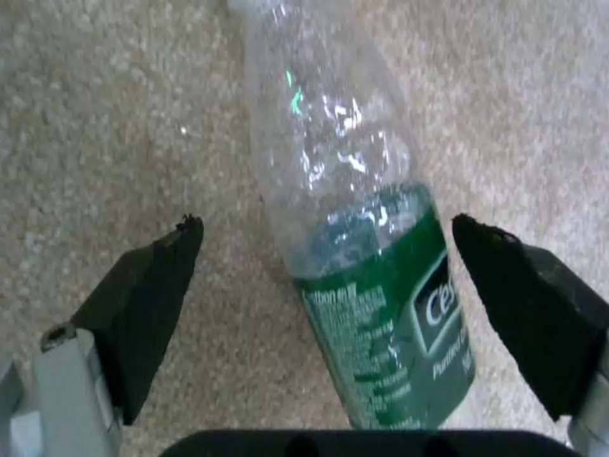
<question>The surface at (239,397): less than 320 millimeters from camera?</question>
<answer>Yes.</answer>
<question>By what amount is the surface at (270,286) deeper than the surface at (392,343), in millimeters?</question>
<answer>46 millimeters.</answer>
<question>What is the Euclidean distance between the surface at (176,425) and the surface at (270,286), in millimeters?</question>
<answer>61 millimeters.</answer>
<question>Determine whether the surface at (176,425) is positioned at a distance of less than 90 millimeters from the camera.</question>
<answer>No.</answer>
<question>What is the true 3D distance from the surface at (239,397) to the surface at (453,391), in millimeters?</question>
<answer>92 millimeters.</answer>
